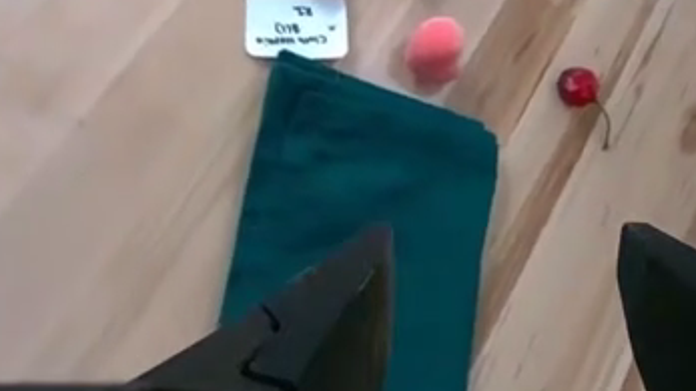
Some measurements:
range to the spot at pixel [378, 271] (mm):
89
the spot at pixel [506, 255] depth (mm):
351
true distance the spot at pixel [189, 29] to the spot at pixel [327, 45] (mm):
66
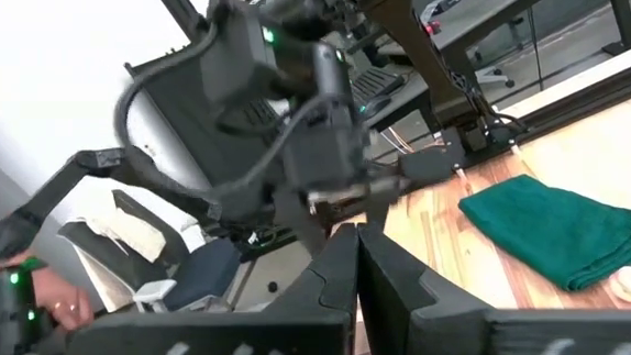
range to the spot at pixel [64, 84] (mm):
2663
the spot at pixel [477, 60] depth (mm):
3442
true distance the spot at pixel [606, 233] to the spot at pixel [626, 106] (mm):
327
